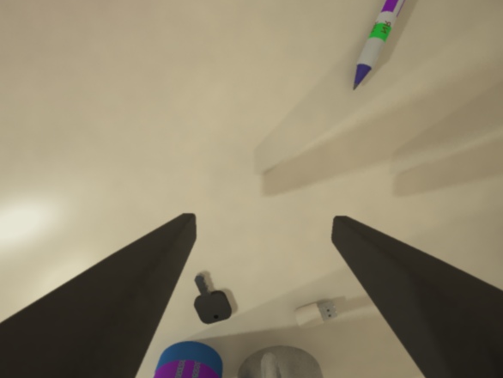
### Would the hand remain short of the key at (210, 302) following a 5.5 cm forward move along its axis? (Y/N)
N

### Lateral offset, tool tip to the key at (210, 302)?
About 3.8 cm left.

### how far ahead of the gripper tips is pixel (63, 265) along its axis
Roughly 2.9 cm.

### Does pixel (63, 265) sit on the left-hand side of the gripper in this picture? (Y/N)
Y

